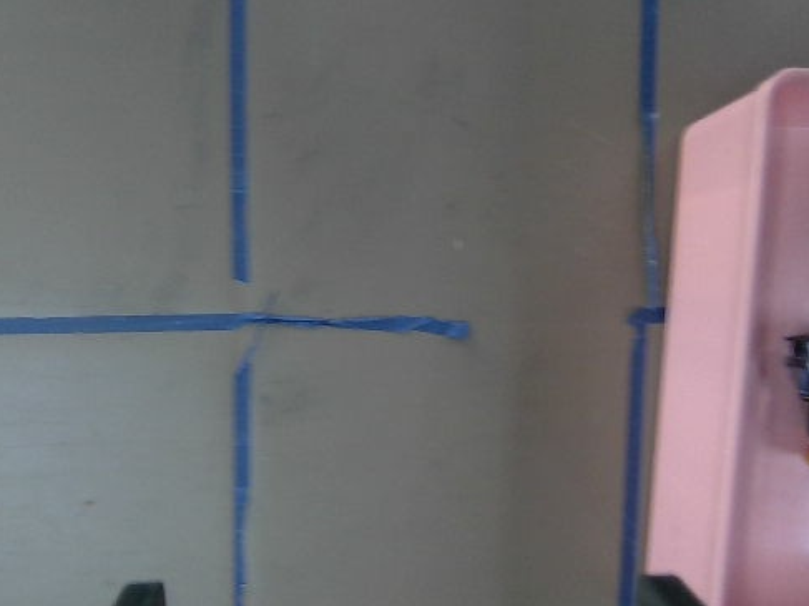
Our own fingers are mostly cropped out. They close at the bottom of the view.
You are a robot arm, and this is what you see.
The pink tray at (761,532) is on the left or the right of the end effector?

right

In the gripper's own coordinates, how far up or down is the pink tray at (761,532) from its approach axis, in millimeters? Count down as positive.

104

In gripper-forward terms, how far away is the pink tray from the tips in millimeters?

304

